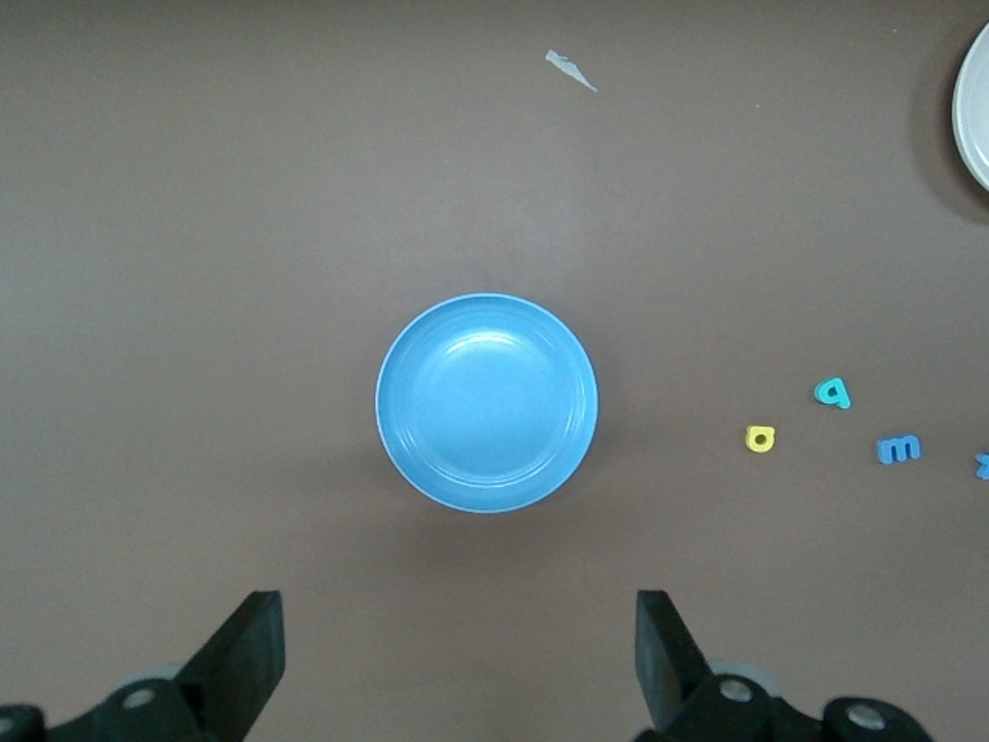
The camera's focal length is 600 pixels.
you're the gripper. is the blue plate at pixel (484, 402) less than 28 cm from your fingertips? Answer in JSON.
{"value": false}
